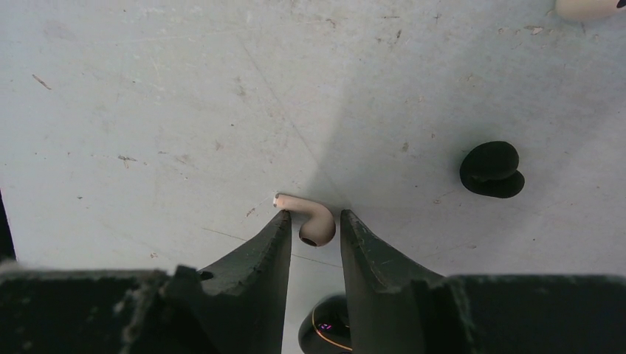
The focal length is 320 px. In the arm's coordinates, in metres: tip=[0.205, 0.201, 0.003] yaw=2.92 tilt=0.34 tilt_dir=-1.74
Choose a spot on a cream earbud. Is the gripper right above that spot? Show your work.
Cream earbud: at (316, 230)
Spot straight below the gripper: (314, 215)
Error right in the image ~ 0.001 m
Error up in the image ~ -0.004 m
Image right, in the arm's axes = (cos(yaw), sin(yaw)) = (cos(2.92), sin(2.92)) = (-0.976, 0.220)
Image up, in the arm's axes = (-sin(yaw), cos(yaw)) = (-0.220, -0.976)
Move = error right * image right + error up * image up = 0.001 * (-0.976, 0.220) + (-0.004) * (-0.220, -0.976) = (0.000, 0.004) m
Target = tip + move = (0.205, 0.201) + (0.000, 0.004) = (0.205, 0.205) m
Distance to move = sqrt(0.000**2 + 0.004**2) = 0.004 m
Lined up (within 0.02 m)? 0.004 < 0.02, so yes
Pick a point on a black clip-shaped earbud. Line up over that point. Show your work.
Black clip-shaped earbud: at (492, 178)
Spot straight below the gripper: (314, 215)
Error right in the image ~ 0.072 m
Error up in the image ~ 0.025 m
Image right, in the arm's axes = (cos(yaw), sin(yaw)) = (cos(2.92), sin(2.92)) = (-0.976, 0.220)
Image up, in the arm's axes = (-sin(yaw), cos(yaw)) = (-0.220, -0.976)
Move = error right * image right + error up * image up = 0.072 * (-0.976, 0.220) + 0.025 * (-0.220, -0.976) = (-0.076, -0.009) m
Target = tip + move = (0.205, 0.201) + (-0.076, -0.009) = (0.129, 0.192) m
Distance to move = sqrt((-0.076)**2 + (-0.009)**2) = 0.077 m
Lined up to begin with (within 0.02 m)? 0.077 >= 0.02, so no
